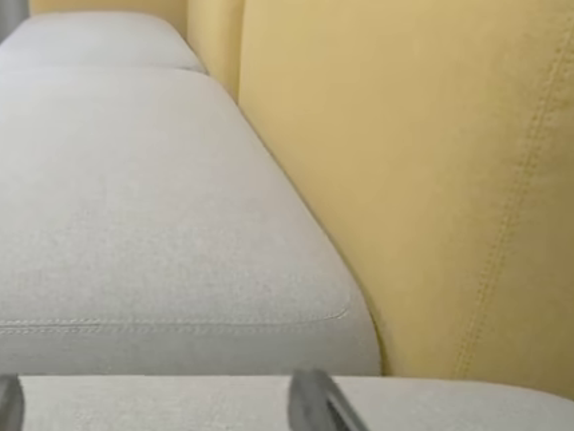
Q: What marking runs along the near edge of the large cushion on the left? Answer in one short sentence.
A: A line of stitching runs along its near edge.
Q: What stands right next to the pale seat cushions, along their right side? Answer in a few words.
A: A yellow backrest
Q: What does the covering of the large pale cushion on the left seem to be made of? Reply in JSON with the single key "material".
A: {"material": "fabric"}
Q: Let me know the depth of point column 336, row 295.
A: About 23.7 inches
Q: What's the camera depth reading for point column 458, row 220?
A: About 21.3 inches
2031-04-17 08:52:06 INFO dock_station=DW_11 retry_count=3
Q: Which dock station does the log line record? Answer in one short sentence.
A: The log line records dock station DW_11.
Q: Looking at this photo, what's the depth of the yellow backrest at column 561, row 111?
A: About 18.9 inches
